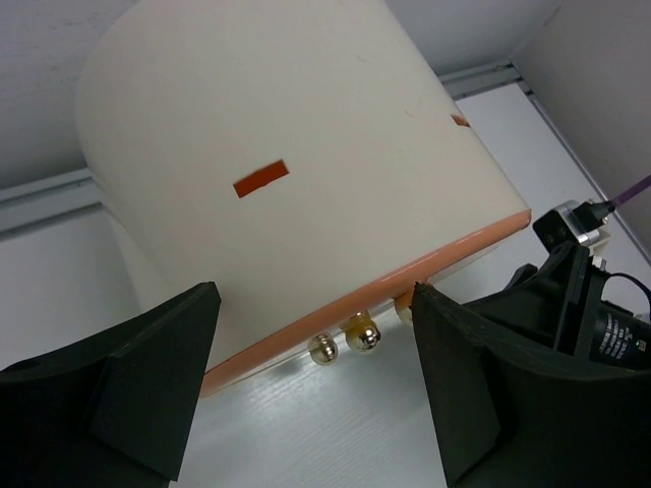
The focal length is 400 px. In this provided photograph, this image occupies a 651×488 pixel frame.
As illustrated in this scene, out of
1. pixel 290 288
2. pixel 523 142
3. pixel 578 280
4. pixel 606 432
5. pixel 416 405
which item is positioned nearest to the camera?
pixel 606 432

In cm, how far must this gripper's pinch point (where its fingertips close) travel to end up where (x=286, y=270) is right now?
1.3

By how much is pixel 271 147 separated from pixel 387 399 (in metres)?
0.305

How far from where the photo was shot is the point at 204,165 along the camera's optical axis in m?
0.164

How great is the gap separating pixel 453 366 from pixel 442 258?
0.060m

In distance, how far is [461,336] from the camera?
0.314ft

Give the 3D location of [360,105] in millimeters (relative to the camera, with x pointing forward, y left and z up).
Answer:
(172, -13, 60)

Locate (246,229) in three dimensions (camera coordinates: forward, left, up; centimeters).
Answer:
(15.6, 3.2, 0.6)

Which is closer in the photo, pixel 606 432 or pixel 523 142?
pixel 606 432

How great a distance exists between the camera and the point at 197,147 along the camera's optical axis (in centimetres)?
16.6

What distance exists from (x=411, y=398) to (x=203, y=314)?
1.026 ft

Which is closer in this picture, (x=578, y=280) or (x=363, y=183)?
(x=363, y=183)

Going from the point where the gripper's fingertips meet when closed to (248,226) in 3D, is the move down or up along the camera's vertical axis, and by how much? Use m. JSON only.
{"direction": "up", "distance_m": 0.026}

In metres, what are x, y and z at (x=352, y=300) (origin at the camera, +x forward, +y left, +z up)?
(0.146, -0.008, -0.021)

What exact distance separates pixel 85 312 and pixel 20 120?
0.168m

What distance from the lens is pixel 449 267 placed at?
0.562 feet

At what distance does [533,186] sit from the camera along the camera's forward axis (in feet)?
1.855

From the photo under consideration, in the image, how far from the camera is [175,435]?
4.40 inches

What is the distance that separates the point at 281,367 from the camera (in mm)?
368

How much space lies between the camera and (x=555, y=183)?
58.2 cm

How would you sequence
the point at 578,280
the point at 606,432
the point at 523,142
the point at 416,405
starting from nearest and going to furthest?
the point at 606,432
the point at 578,280
the point at 416,405
the point at 523,142

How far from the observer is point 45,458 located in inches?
2.50

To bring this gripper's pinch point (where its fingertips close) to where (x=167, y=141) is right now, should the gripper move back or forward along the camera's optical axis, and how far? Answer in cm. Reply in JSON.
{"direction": "forward", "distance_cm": 2.2}

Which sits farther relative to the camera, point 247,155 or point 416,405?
point 416,405

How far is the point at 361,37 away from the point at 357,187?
8.5 centimetres

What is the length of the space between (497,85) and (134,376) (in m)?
0.704

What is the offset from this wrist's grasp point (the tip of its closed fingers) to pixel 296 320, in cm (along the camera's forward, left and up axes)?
(-0.2, 0.5, -1.0)
